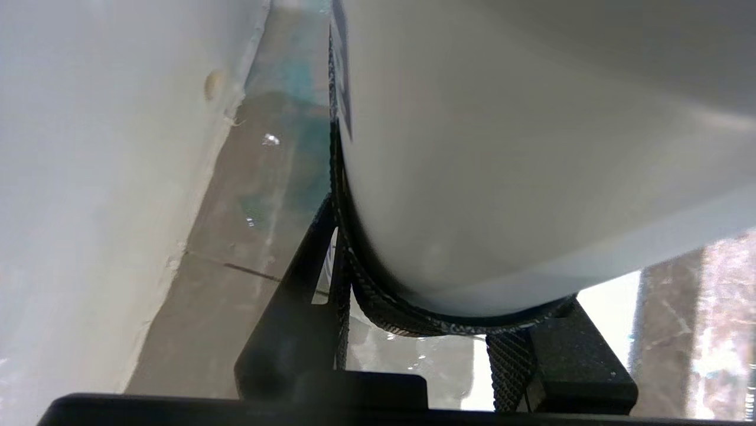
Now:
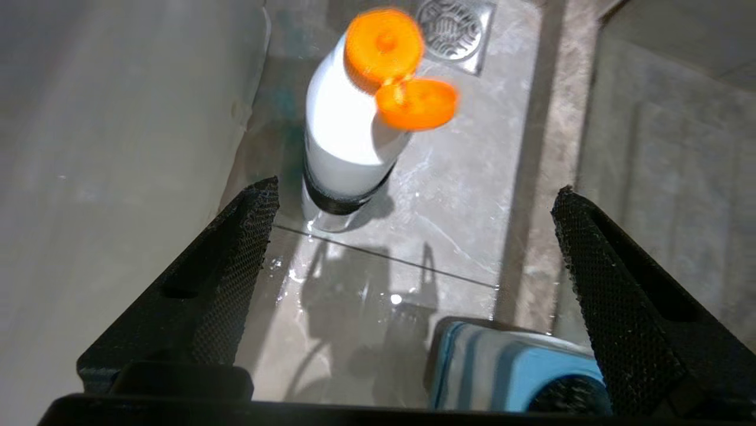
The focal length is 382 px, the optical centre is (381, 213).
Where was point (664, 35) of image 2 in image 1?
out of view
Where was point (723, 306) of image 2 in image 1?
out of view
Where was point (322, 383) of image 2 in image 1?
out of view
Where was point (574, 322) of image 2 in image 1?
out of view
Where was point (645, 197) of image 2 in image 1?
out of view
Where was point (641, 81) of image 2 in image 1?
out of view
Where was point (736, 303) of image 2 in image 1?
out of view
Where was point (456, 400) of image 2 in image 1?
out of view
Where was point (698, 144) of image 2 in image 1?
out of view
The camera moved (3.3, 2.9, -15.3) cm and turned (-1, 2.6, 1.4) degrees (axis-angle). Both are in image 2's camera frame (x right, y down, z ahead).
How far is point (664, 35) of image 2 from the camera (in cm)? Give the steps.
In image 1: out of view, so can't triangulate
Estimated depth ≈ 44.4 cm
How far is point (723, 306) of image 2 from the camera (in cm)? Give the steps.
In image 1: out of view, so can't triangulate
Estimated depth ≈ 45.0 cm
